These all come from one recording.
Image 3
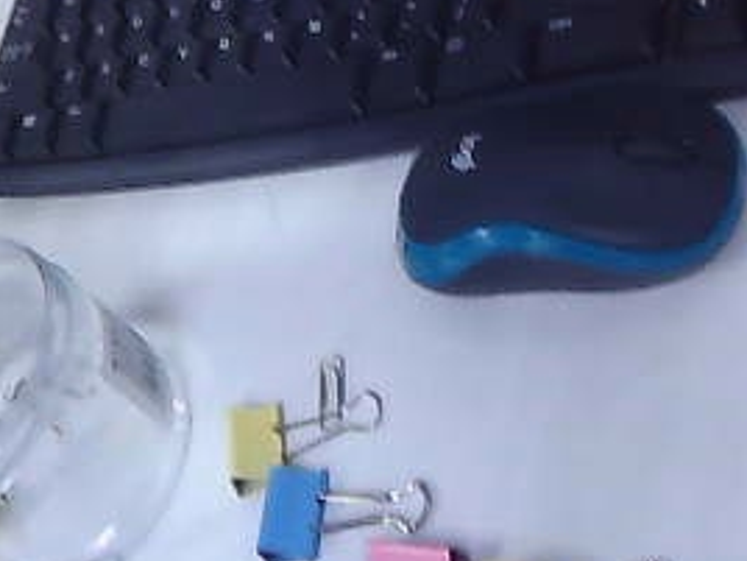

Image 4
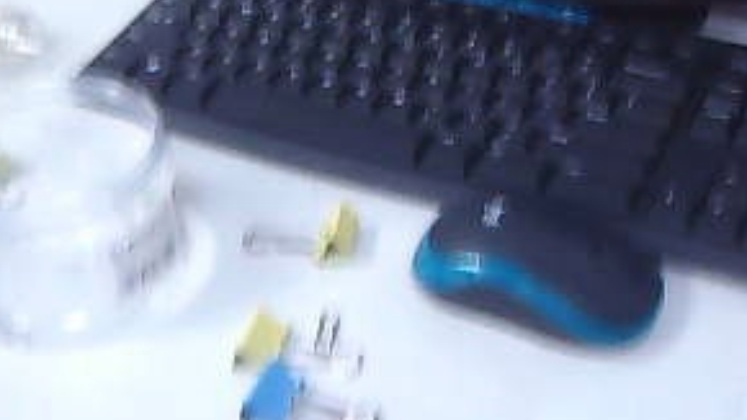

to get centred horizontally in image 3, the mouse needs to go left.
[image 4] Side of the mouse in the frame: right.
